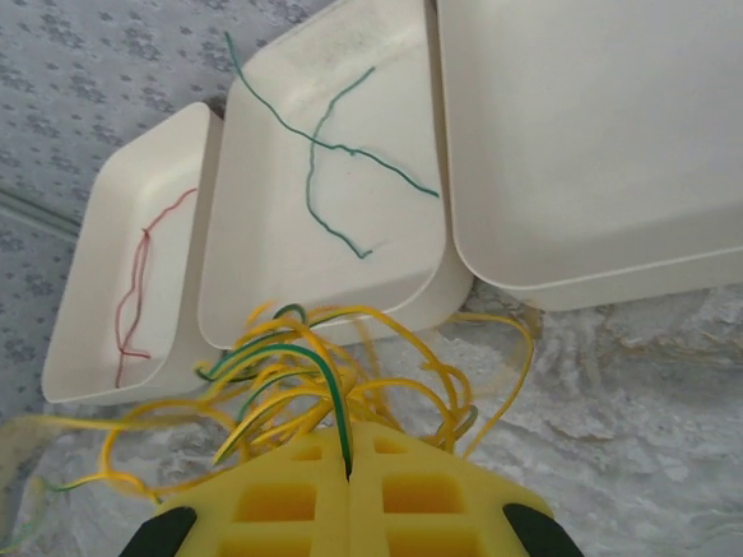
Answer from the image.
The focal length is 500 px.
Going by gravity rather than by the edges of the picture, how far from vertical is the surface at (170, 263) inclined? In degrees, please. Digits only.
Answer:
89
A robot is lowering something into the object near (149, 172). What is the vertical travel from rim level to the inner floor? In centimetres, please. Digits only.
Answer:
7
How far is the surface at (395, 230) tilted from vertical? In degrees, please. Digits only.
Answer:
89
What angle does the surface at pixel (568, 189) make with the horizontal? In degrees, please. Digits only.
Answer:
2
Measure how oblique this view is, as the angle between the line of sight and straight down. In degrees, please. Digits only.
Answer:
38
